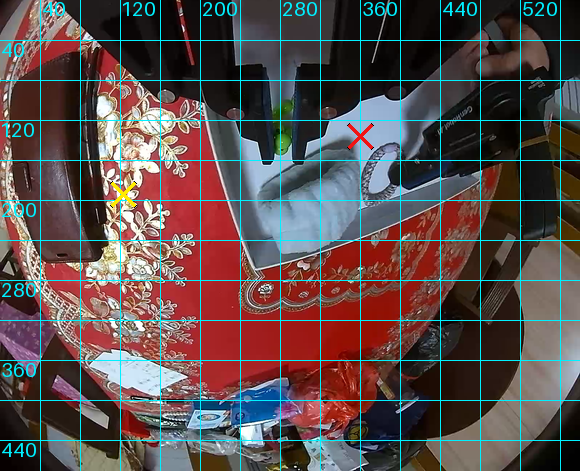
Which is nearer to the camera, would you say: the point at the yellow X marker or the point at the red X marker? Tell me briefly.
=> The point at the yellow X marker is closer.
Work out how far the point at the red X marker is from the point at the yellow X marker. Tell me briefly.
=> The distance is about 0.200m.
